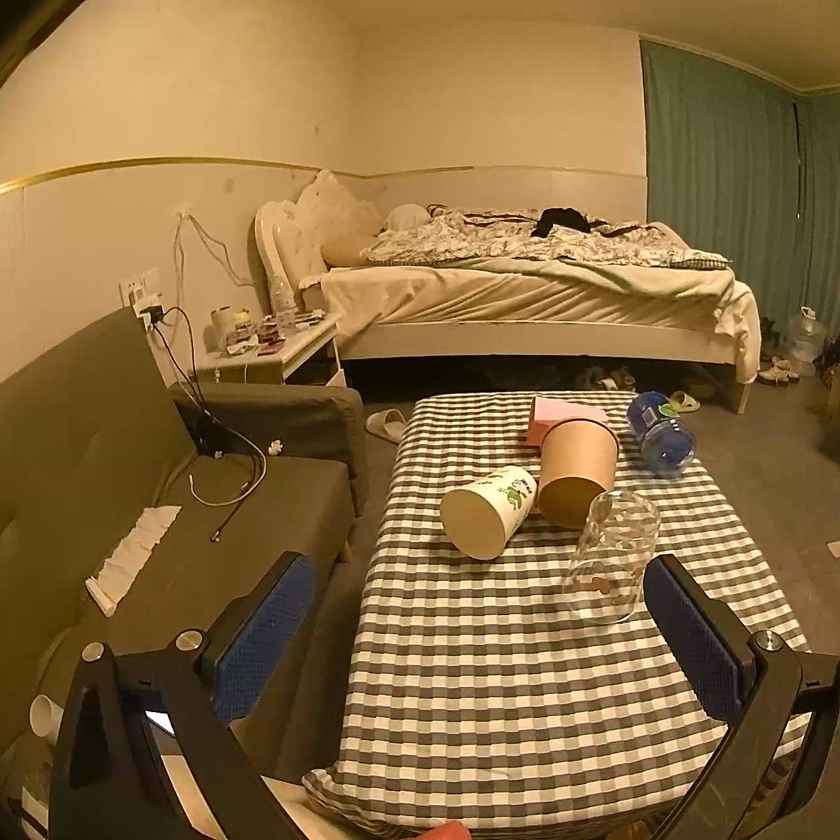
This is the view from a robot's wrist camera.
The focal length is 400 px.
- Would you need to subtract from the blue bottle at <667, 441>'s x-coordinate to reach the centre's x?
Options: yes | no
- yes
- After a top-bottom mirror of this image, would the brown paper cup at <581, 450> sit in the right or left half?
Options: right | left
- right
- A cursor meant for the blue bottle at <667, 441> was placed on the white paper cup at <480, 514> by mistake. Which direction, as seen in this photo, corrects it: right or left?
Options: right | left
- right
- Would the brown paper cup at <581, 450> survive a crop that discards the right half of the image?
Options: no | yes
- no
